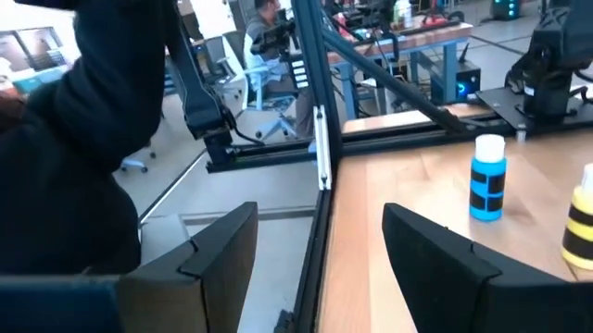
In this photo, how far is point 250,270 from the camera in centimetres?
9.6

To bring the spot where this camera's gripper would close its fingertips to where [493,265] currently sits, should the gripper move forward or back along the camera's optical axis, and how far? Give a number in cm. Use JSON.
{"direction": "back", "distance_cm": 4.6}

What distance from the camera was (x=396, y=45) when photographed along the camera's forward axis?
1534 mm

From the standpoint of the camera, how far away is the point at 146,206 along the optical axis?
2.351 meters

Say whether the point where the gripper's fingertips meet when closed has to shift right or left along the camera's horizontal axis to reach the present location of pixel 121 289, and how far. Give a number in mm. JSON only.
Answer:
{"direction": "left", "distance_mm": 31}

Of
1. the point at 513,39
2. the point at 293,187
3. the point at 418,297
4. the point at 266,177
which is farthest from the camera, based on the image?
the point at 513,39

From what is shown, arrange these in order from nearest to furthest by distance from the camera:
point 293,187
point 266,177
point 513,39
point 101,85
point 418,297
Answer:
point 418,297, point 101,85, point 293,187, point 266,177, point 513,39

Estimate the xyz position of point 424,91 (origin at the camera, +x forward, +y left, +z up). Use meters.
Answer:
(2.455, -1.058, 0.599)

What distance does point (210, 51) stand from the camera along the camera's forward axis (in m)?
3.715

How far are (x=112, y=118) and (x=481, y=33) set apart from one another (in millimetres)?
5404

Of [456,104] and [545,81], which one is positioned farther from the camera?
[456,104]

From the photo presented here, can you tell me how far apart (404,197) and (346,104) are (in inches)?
58.66

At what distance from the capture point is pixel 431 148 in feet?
1.738

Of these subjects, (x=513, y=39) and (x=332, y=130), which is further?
(x=513, y=39)

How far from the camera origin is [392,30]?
1.652 metres

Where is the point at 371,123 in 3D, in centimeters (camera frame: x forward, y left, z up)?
(69.5, -17.4, 9.4)

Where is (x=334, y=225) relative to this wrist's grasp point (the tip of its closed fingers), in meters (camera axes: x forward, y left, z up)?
(0.306, -0.043, -0.065)

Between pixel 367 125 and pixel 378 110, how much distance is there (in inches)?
79.88

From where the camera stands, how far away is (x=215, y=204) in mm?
2146

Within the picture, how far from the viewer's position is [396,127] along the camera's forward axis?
23.57 inches

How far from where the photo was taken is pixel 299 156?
0.602 meters

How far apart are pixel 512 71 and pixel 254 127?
2927mm

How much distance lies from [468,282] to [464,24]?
6.054ft

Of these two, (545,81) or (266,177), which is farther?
(266,177)

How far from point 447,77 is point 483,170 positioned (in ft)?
5.136

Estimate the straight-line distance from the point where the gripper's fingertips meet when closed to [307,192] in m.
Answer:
1.880

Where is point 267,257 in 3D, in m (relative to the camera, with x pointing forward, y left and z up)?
(1.505, 0.140, -0.466)
